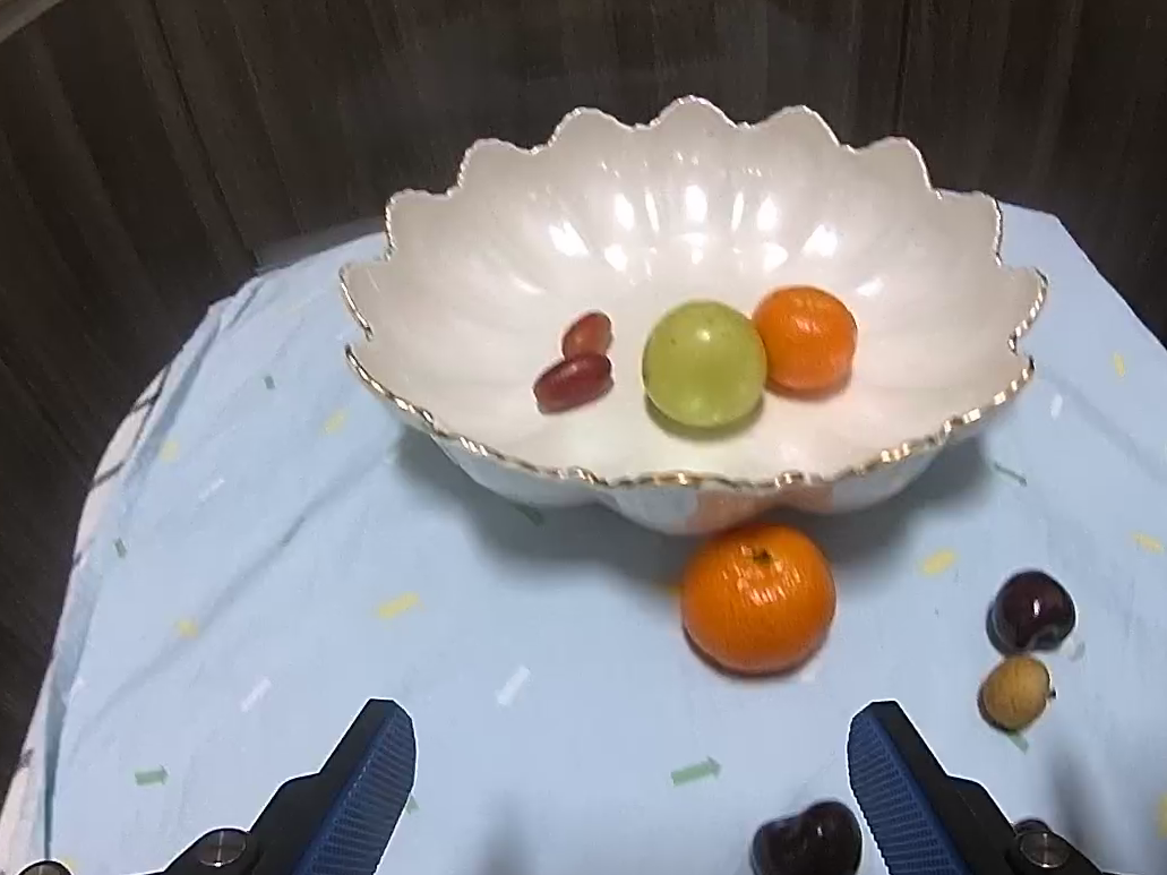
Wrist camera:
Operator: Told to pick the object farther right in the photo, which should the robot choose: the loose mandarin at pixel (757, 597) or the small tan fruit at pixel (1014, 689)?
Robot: The small tan fruit.
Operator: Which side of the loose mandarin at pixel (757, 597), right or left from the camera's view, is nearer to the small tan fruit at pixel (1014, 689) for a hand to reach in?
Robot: Right.
